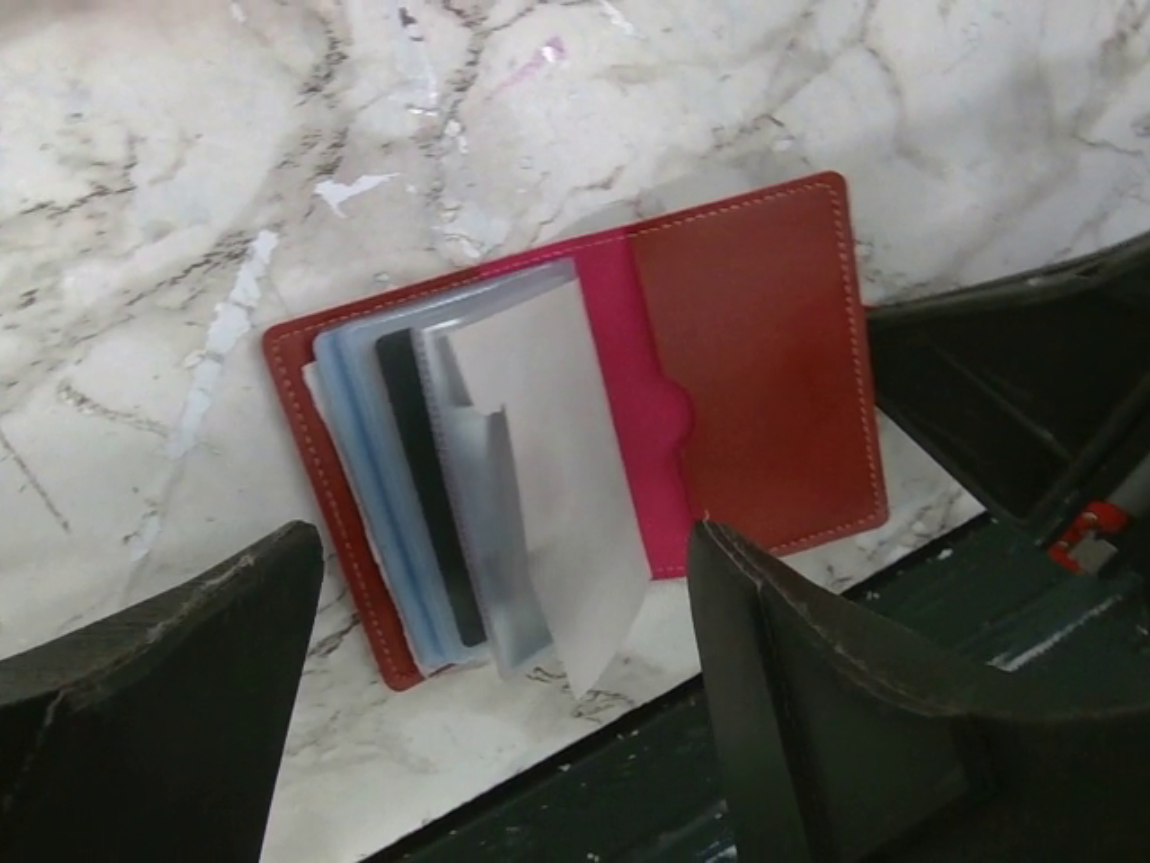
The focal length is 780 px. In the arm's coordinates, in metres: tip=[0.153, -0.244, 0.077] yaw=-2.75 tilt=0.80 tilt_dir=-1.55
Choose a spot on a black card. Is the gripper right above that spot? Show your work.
Black card: at (396, 346)
Where the gripper would land: (442, 488)
Gap right in the picture ≈ -0.011 m
Gap up in the picture ≈ 0.035 m
Picture right, in the arm's axes = (cos(yaw), sin(yaw)) = (cos(-2.75), sin(-2.75)) = (-0.924, -0.382)
Picture up, in the arm's axes = (-sin(yaw), cos(yaw)) = (0.382, -0.924)
Move = gap right × picture right + gap up × picture up = -0.011 × (-0.924, -0.382) + 0.035 × (0.382, -0.924) = (0.024, -0.028) m
New position = tip + move = (0.153, -0.244) + (0.024, -0.028) = (0.177, -0.272) m
Length of the move = √(0.024² + (-0.028)²) = 0.037 m
Lined up (within 0.02 m)? 0.037 ≥ 0.02, so no
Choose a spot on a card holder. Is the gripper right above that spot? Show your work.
Card holder: at (725, 313)
Where the gripper would land: (442, 488)
Gap right in the picture ≈ 0.078 m
Gap up in the picture ≈ 0.044 m
Picture right, in the arm's axes = (cos(yaw), sin(yaw)) = (cos(-2.75), sin(-2.75)) = (-0.924, -0.382)
Picture up, in the arm's axes = (-sin(yaw), cos(yaw)) = (0.382, -0.924)
Move = gap right × picture right + gap up × picture up = 0.078 × (-0.924, -0.382) + 0.044 × (0.382, -0.924) = (-0.055, -0.070) m
New position = tip + move = (0.153, -0.244) + (-0.055, -0.070) = (0.098, -0.314) m
Length of the move = √((-0.055)² + (-0.070)²) = 0.089 m
Lined up (within 0.02 m)? 0.089 ≥ 0.02, so no
